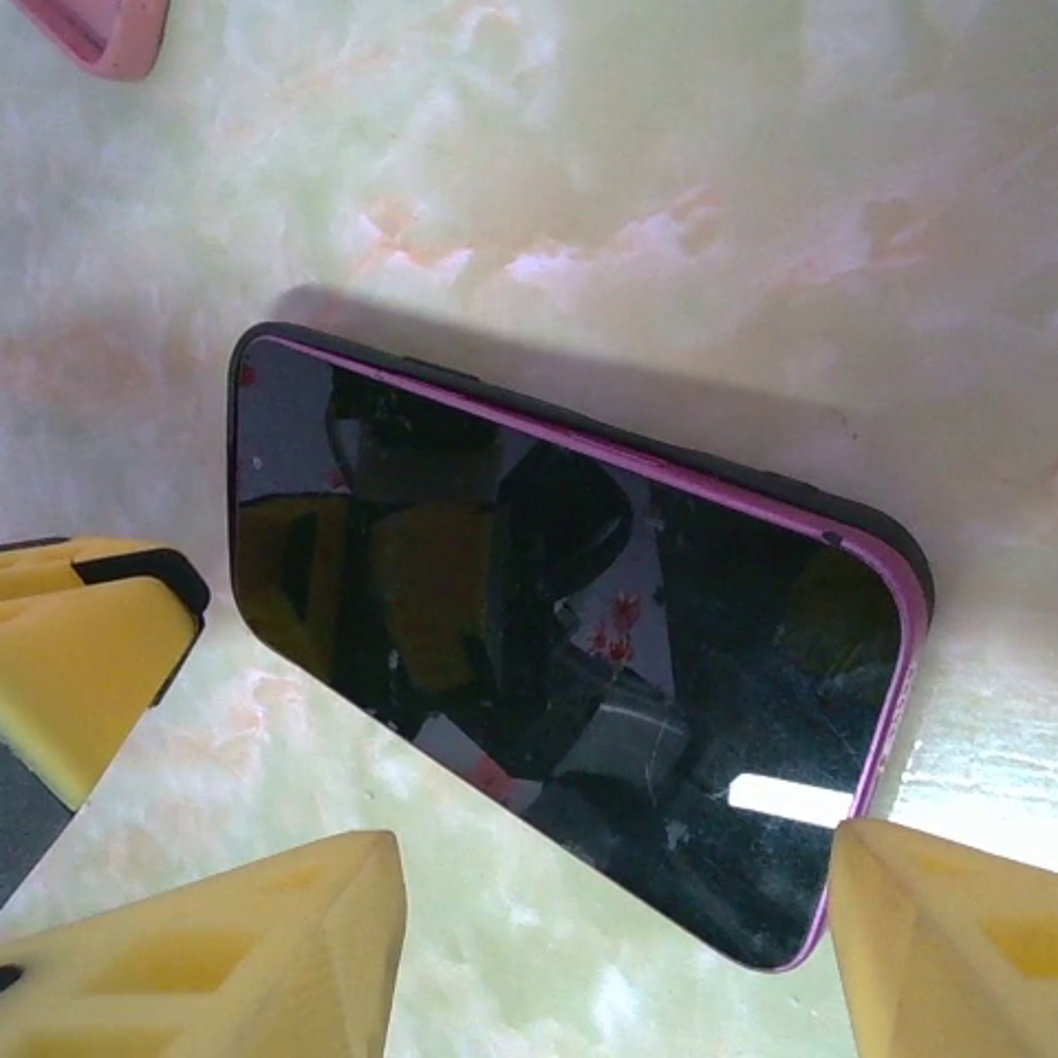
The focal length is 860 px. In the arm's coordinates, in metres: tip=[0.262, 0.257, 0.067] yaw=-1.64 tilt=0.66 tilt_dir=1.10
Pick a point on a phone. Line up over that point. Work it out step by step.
Phone: pixel (576, 640)
Spot straight below the gripper: (773, 737)
Error right in the image ≈ -0.036 m
Error up in the image ≈ 0.009 m
Image right, in the arm's axes = (cos(yaw), sin(yaw)) = (cos(-1.64), sin(-1.64)) = (-0.069, -0.998)
Image up, in the arm's axes = (-sin(yaw), cos(yaw)) = (0.998, -0.069)
Move = error right * image right + error up * image up = -0.036 * (-0.069, -0.998) + 0.009 * (0.998, -0.069) = (0.011, 0.035) m
New position = tip + move = (0.262, 0.257) + (0.011, 0.035) = (0.273, 0.292) m
Distance to move = sqrt(0.011^2 + 0.035^2) = 0.037 m
Lined up before the move (within 0.02 m)? 0.037 >= 0.02, so no
